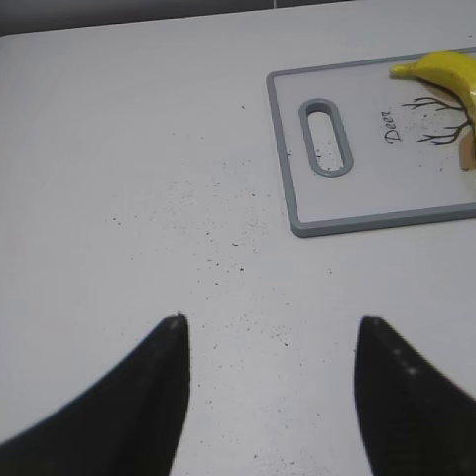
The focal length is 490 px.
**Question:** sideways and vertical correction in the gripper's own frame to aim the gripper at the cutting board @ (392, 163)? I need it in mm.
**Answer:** It's 114 mm to the right and 33 mm down.

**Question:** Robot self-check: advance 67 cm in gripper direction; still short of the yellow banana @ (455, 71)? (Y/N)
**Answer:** N

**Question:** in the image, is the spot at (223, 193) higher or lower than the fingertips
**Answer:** The spot at (223, 193) is higher in the image.

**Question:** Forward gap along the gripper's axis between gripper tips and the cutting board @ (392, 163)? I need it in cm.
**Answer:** I'd say 33.9 cm.

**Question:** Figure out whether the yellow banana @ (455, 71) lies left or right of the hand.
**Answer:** Looks like right.

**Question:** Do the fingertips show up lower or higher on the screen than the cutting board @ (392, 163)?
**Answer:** The fingertips are lower in the picture.

